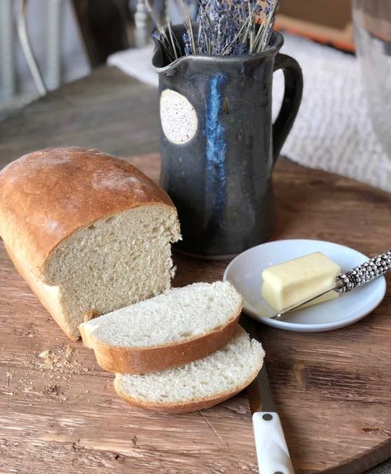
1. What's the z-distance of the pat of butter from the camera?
758 millimetres.
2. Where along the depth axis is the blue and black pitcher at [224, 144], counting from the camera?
801 millimetres.
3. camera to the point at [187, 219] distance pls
836 millimetres.
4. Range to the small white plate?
773 millimetres.
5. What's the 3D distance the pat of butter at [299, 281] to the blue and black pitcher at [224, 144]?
125 millimetres.
